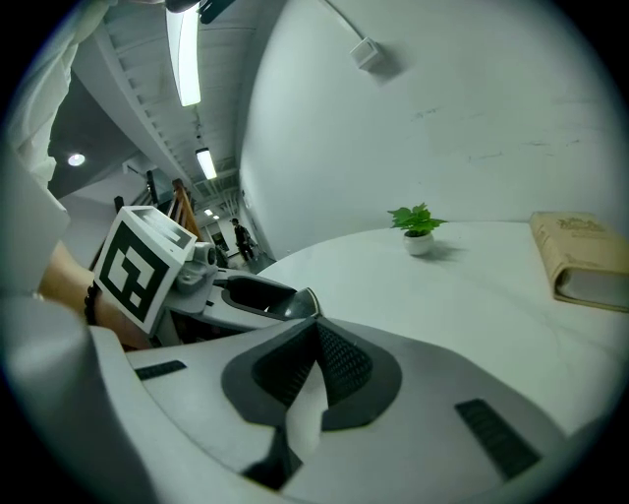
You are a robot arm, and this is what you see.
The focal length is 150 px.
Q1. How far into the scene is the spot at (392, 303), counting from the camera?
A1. Roughly 194 millimetres from the viewpoint.

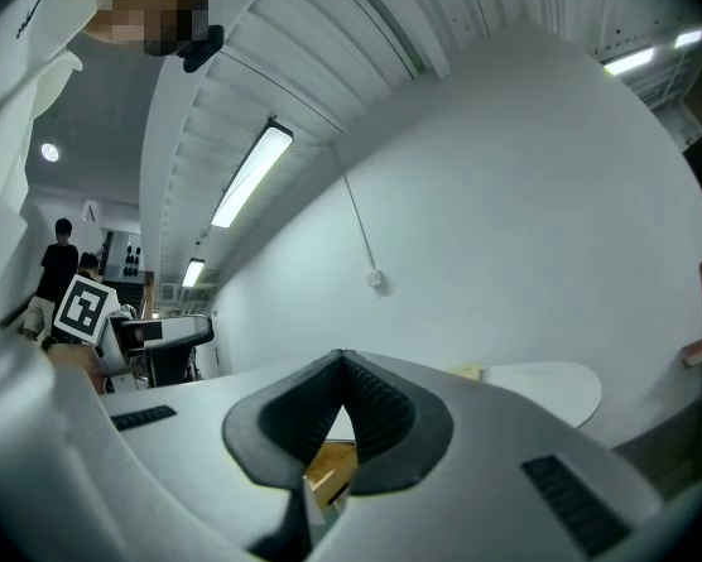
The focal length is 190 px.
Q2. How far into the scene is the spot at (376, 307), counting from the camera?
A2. Roughly 1166 millimetres from the viewpoint.

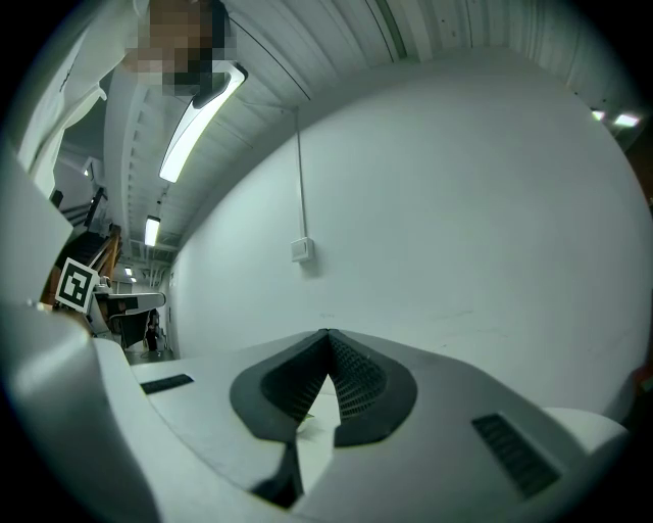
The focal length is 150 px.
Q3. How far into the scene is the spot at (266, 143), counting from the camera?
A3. Roughly 1091 millimetres from the viewpoint.

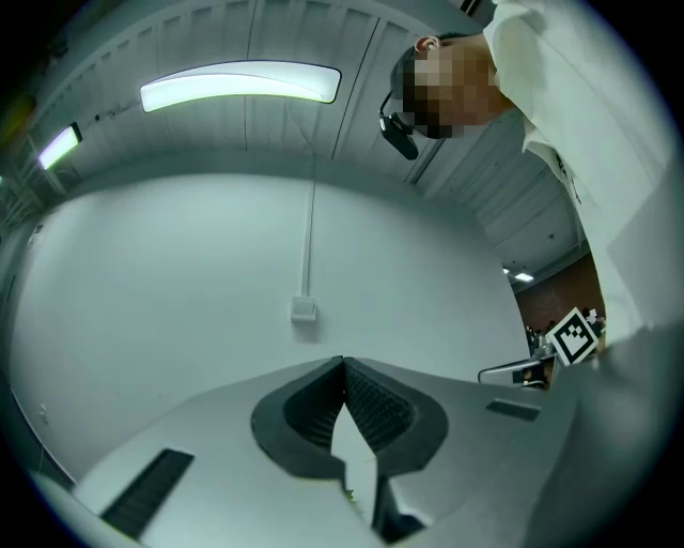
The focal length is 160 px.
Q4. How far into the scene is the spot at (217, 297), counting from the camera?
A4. Roughly 523 millimetres from the viewpoint.

